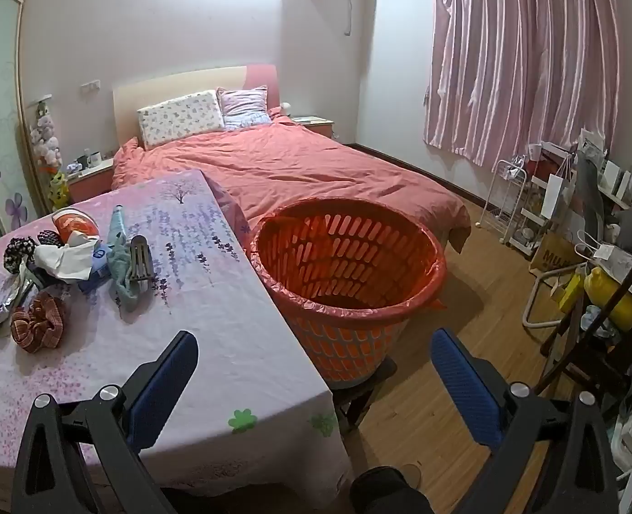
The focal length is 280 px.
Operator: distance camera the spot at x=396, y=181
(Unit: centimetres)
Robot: about 119.2 centimetres
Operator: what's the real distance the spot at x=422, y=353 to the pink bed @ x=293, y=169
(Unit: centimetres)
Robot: about 102.5 centimetres
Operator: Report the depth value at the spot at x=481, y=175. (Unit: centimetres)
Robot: about 210.5 centimetres
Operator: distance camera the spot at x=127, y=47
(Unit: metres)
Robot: about 1.379 metres
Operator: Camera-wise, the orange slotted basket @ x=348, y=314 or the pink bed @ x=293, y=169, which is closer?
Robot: the orange slotted basket
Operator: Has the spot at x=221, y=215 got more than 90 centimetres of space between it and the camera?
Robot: no
